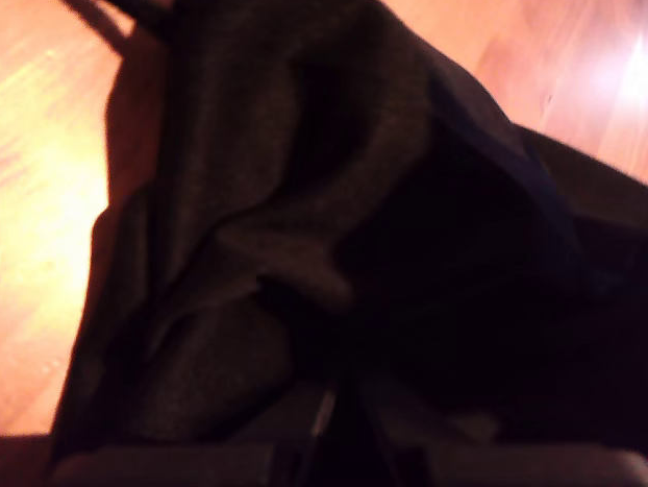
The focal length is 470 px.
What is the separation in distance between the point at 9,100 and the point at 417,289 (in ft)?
0.404

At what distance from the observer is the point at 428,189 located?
0.525ft

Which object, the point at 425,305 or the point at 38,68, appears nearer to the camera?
the point at 38,68

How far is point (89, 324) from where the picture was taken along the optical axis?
0.122 m

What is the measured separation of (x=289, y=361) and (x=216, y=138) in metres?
0.067

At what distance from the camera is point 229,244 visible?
0.426 feet

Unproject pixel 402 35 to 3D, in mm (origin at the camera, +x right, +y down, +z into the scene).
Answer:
(24, -64, 148)

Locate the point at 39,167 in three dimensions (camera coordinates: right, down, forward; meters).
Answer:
(-0.060, -0.016, 0.101)

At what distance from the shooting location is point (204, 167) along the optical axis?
0.131 m

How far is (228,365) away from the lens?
0.130m

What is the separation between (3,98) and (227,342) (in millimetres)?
76

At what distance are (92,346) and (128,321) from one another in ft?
0.035

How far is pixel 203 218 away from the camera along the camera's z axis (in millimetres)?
131

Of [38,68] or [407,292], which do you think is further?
[407,292]

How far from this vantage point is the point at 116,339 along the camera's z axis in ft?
0.406

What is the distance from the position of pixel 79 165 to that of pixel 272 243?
0.052 metres

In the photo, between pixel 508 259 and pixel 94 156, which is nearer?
pixel 94 156

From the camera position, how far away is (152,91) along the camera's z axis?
11.6 centimetres

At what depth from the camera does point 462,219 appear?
0.164m

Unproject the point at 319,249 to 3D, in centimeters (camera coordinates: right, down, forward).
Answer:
(-0.1, 0.2, 14.5)
